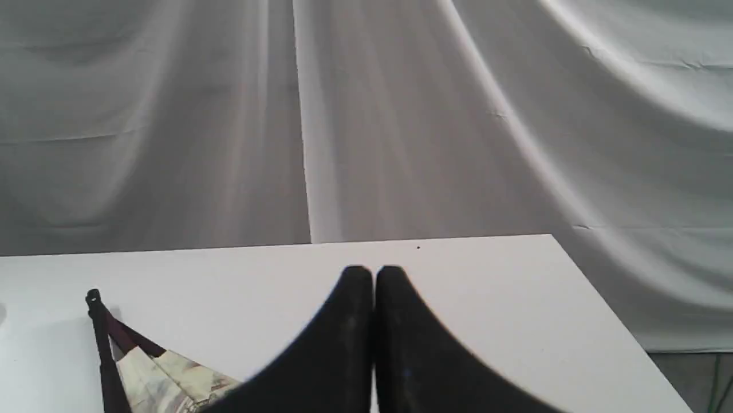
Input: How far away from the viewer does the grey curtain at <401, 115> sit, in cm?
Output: 140.9 cm
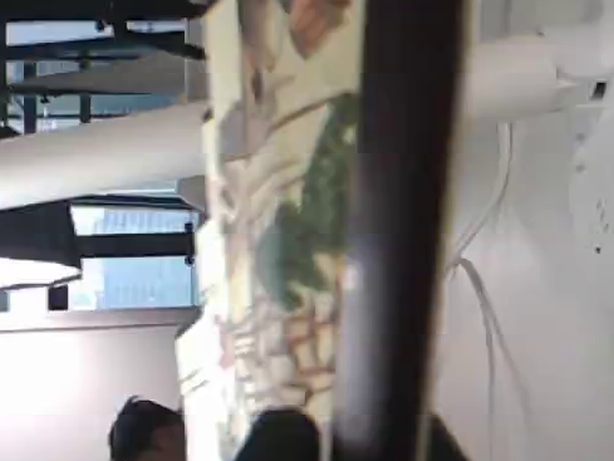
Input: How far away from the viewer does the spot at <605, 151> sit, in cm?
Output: 45.0 cm
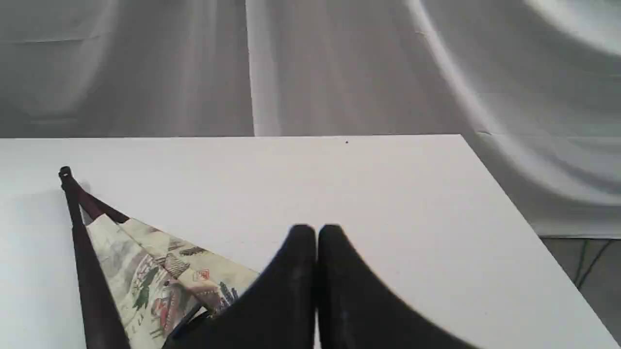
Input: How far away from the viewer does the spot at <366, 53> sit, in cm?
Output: 138.0 cm
